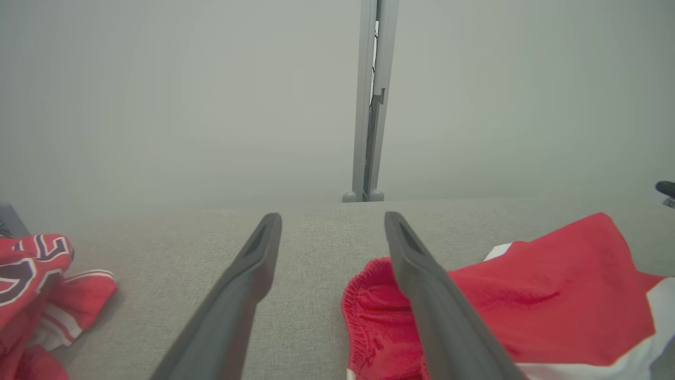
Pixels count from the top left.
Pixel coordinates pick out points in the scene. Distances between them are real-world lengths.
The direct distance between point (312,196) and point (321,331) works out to 51.2 centimeters.
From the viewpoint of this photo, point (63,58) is 48.0 centimeters away.
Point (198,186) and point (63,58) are 36.3 centimeters apart.
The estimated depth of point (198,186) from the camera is 65.3 centimeters.
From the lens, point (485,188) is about 73.8 centimeters away.
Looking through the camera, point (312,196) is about 70.2 centimeters away.
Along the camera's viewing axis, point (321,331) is 20.7 centimeters out.
